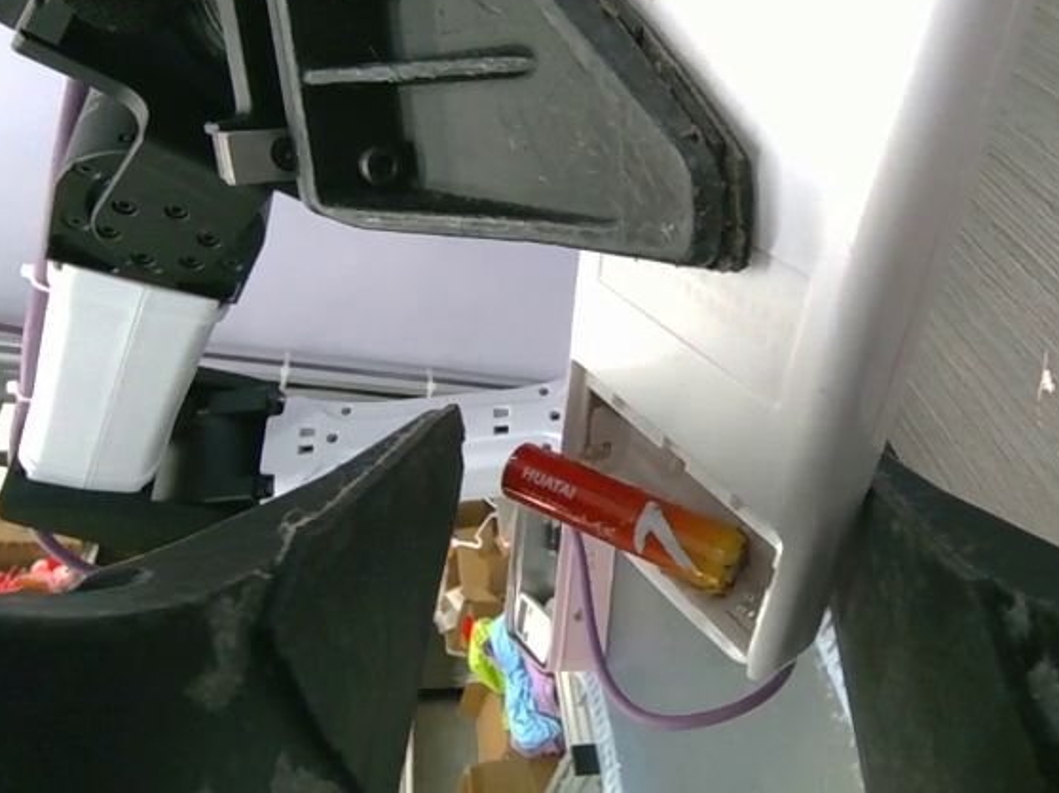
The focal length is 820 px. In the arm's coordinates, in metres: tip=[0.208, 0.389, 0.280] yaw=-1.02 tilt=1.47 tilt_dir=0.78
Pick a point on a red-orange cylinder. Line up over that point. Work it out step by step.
Red-orange cylinder: pixel (653, 528)
Where the gripper would land: (632, 433)
Gap right in the picture ≈ 0.017 m
Gap up in the picture ≈ -0.021 m
Picture right, in the arm's axes = (cos(yaw), sin(yaw)) = (cos(-1.02), sin(-1.02)) = (0.523, -0.852)
Picture up, in the arm's axes = (-sin(yaw), cos(yaw)) = (0.852, 0.523)
Move = gap right × picture right + gap up × picture up = 0.017 × (0.523, -0.852) + (-0.021) × (0.852, 0.523) = (-0.009, -0.025) m
Goal = tip + move = (0.208, 0.389) + (-0.009, -0.025) = (0.199, 0.364) m
Length of the move = √((-0.009)² + (-0.025)²) = 0.027 m
Lined up to begin with (within 0.02 m)? 0.027 ≥ 0.02, so no
